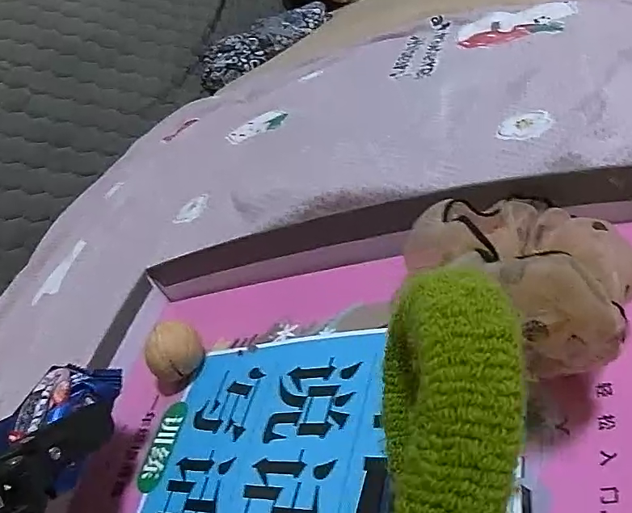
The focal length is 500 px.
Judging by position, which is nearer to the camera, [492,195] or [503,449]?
[503,449]

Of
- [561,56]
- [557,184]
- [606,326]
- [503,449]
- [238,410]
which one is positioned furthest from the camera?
[561,56]

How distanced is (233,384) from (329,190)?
140 mm

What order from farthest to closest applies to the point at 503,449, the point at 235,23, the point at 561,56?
the point at 235,23 → the point at 561,56 → the point at 503,449

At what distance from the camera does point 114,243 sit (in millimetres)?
472

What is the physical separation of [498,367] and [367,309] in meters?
0.158

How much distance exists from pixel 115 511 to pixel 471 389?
0.215 metres

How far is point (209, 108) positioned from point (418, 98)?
43.6 centimetres

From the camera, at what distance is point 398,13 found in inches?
34.96

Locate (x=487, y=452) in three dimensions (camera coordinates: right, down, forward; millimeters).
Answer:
(25, 28, 65)

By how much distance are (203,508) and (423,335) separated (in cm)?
15.5

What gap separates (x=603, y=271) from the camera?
0.122 meters

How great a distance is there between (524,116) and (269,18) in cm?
119.5

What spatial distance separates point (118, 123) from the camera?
2.976ft

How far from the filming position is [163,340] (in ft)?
0.817

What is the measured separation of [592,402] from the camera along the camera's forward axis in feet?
0.450

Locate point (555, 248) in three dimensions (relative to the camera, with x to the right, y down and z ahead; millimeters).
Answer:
(69, -4, 134)

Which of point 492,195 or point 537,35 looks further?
point 537,35

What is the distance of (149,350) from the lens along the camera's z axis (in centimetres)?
25.3

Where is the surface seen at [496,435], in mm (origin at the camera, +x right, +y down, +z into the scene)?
(26, 26, 66)

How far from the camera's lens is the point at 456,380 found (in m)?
0.069

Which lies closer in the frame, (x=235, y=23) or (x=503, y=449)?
(x=503, y=449)

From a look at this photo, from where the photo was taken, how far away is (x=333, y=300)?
0.244 m
